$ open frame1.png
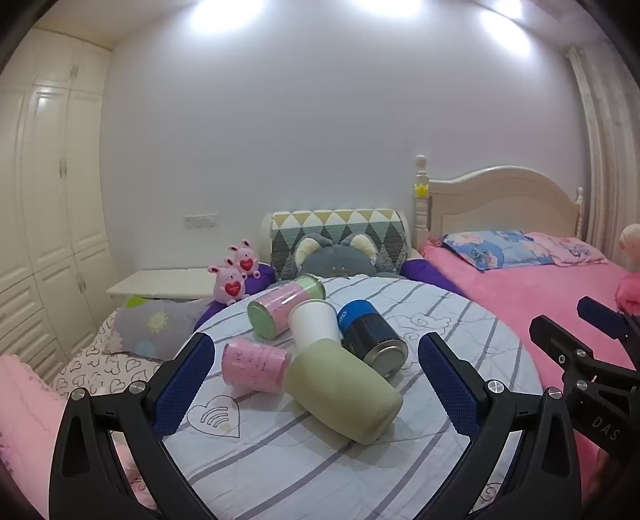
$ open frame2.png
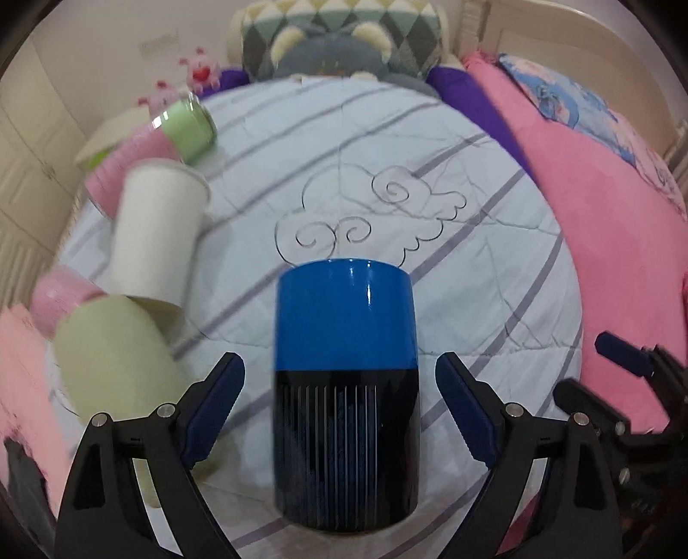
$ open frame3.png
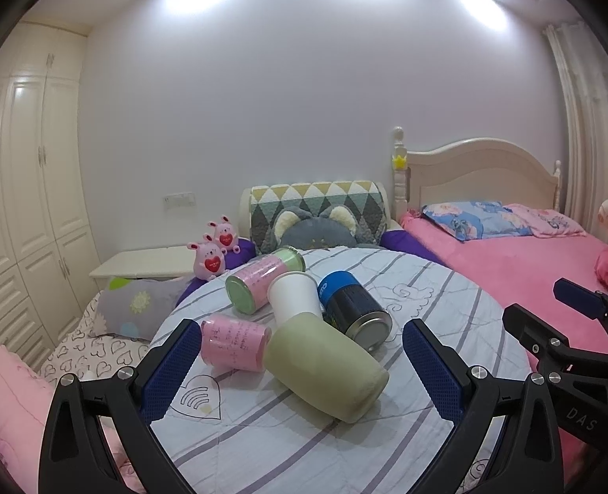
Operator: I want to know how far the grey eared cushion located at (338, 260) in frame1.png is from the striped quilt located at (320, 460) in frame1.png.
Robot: 89.3 cm.
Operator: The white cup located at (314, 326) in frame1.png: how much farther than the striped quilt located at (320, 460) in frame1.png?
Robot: 13.4 cm.
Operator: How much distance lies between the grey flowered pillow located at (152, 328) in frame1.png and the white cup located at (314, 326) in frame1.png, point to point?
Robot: 97.6 cm.
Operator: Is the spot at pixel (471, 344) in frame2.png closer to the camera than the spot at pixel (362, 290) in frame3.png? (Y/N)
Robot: Y.
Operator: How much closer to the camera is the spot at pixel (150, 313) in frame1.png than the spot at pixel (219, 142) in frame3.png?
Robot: 22.3 cm.
